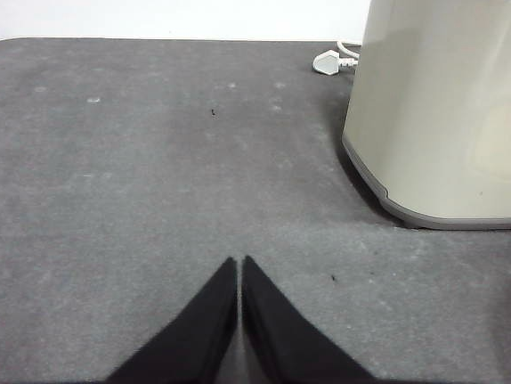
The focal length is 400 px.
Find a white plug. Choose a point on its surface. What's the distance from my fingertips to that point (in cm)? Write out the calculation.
Where the fingertips would meet: pixel (243, 267), depth ~ 12.3 cm
White plug: pixel (328, 62), depth ~ 59.0 cm
Forward = object depth - fingertip depth = 59.0 - 12.3 = 46.7 cm
Right of the fingertips ~ 12.8 cm
Down from the fingertips ~ -18.7 cm
Total distance = sqrt(forward**2 + right**2 + down**2) = sqrt(46.7**2 + 12.8**2 + (-18.7)**2) = 51.9 cm
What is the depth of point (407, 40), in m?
0.268
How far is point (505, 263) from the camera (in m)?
0.293
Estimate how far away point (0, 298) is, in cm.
25.2
